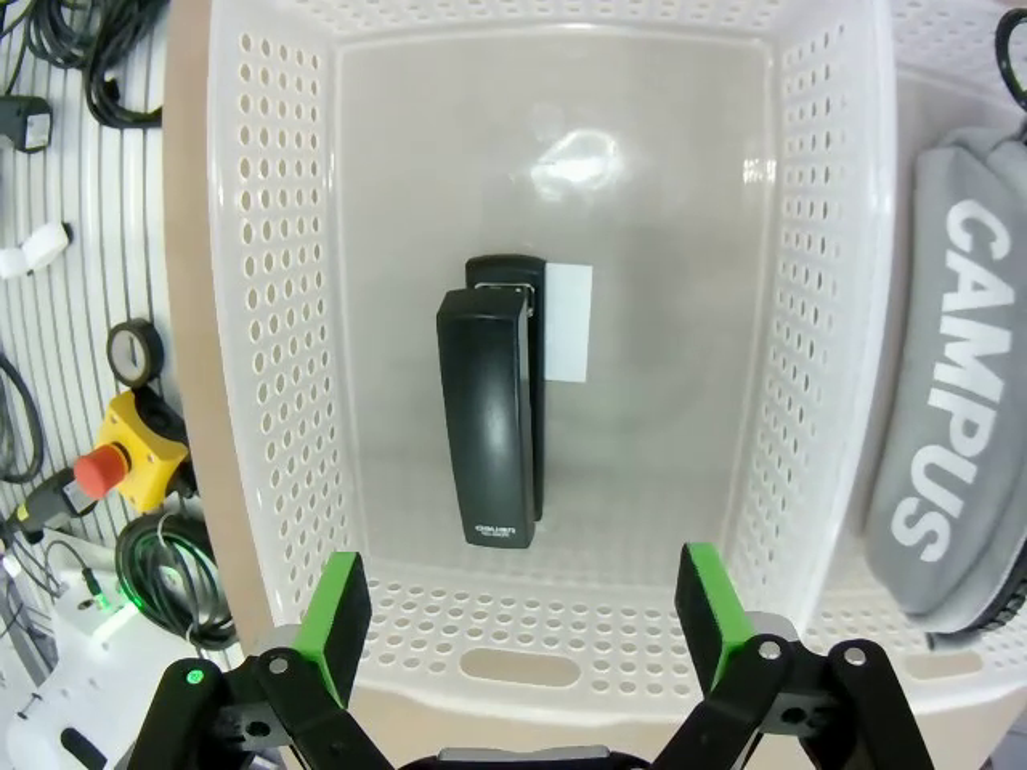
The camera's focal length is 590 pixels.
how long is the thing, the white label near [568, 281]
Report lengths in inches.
1.9 in
